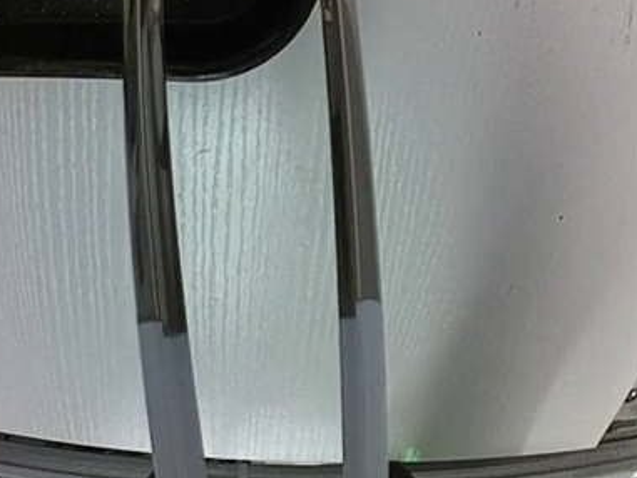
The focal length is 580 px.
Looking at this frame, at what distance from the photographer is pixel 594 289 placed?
26.1 centimetres

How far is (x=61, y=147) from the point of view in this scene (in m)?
0.199

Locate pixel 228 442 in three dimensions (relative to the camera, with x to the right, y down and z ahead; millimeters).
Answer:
(-46, 107, 287)

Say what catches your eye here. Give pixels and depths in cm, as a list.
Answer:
- black tray (12, 49): 16.3 cm

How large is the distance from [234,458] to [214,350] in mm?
81

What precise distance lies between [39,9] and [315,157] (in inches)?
4.52

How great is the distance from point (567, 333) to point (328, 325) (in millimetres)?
124

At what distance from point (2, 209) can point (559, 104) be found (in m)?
0.228

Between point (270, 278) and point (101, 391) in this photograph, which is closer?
point (270, 278)

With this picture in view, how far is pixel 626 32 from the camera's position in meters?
0.198

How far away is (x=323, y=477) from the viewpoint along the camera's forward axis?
308 mm

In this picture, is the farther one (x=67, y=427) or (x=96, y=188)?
(x=67, y=427)

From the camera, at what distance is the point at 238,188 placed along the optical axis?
8.48 inches

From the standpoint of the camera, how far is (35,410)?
267 mm

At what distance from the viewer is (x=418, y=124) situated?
0.210m

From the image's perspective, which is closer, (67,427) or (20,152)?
(20,152)

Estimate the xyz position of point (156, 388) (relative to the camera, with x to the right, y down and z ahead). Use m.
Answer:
(-0.022, 0.021, 0.075)

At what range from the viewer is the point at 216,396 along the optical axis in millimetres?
269
